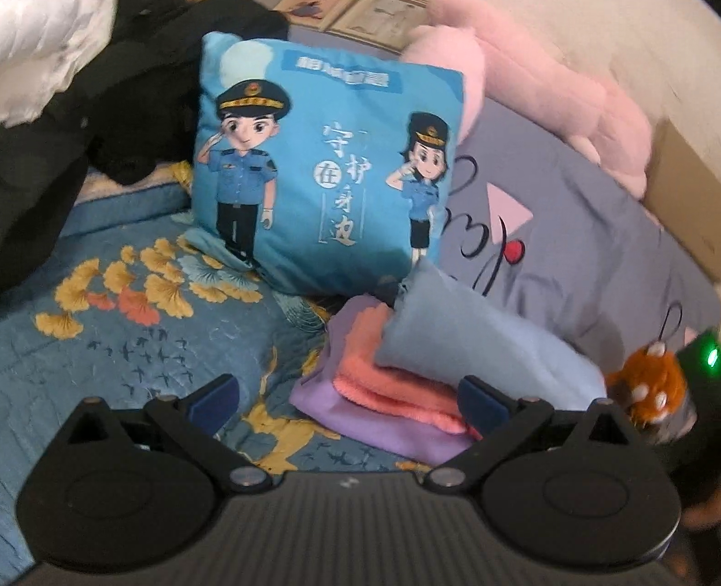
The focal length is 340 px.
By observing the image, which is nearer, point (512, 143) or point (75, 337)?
point (75, 337)

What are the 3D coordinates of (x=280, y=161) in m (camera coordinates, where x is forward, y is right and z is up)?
(0.373, -0.094, 0.155)

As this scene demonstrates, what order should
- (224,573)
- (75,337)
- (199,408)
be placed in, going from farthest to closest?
(75,337), (199,408), (224,573)

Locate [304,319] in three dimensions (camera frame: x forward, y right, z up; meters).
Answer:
(0.433, -0.072, -0.034)

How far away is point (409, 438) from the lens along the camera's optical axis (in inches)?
10.71

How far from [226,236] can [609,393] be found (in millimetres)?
652

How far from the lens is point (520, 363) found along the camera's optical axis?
0.879 ft

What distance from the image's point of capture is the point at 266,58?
364 mm

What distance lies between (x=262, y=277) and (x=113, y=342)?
22.3 centimetres

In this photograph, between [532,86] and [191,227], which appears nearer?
[191,227]

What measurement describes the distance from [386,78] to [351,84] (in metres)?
0.055

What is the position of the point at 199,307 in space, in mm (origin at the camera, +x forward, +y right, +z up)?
(315, -161, -15)

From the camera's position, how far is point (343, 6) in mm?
659

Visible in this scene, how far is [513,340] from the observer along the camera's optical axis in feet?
1.001

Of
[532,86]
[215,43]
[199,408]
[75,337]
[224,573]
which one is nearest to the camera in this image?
[224,573]

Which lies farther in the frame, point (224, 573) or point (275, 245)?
point (275, 245)

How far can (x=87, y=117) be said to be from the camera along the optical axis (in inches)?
10.89

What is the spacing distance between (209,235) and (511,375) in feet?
1.211

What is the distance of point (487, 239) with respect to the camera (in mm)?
583

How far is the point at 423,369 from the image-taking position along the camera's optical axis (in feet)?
0.860

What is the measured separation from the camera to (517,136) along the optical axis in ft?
1.843

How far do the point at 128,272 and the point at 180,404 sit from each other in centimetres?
27.1

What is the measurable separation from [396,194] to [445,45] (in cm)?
33.2
